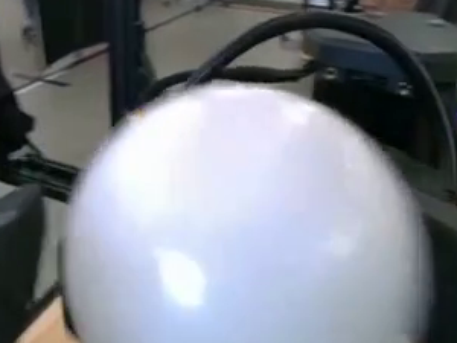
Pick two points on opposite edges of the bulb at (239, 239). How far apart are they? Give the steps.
Actual size ≈ 6.3 cm
Endpoints: (64, 239), (424, 239)
Size in the image = 424 − 64 = 360 px
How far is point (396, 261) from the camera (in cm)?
7.6
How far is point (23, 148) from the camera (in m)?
0.813
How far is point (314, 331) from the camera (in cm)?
7.1
